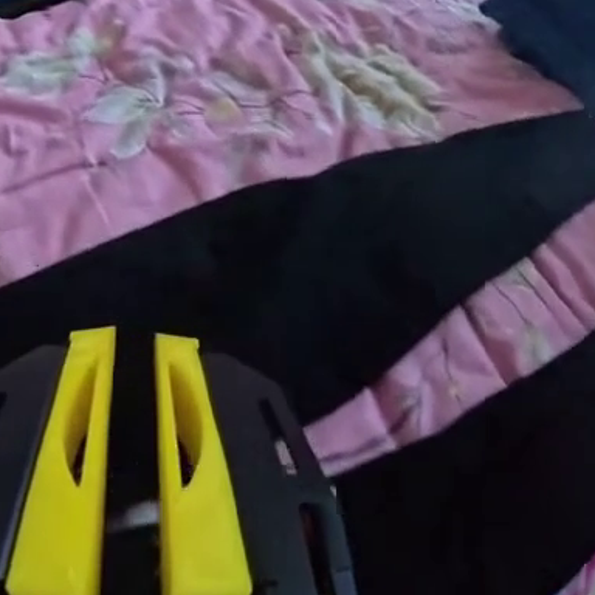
1. What's the depth of the spot at (169, 140) in this frame? I need it in centimetres.
Looks like 40.4 cm.
2. Of the spot at (378, 163) and the spot at (343, 264), which is a longer way from the camera?
The more distant is the spot at (378, 163).
3. Depth estimate for the spot at (491, 175), please. I need it in centimetres.
45.3 cm or so.
4. Which of these is closer to the viewer: the spot at (439, 6) or the spot at (206, 256)?
It looks like the spot at (206, 256) is nearer.
5. need distance the spot at (169, 140) to the spot at (206, 256)
I need it in centimetres.
Roughly 16.3 cm in a straight line.
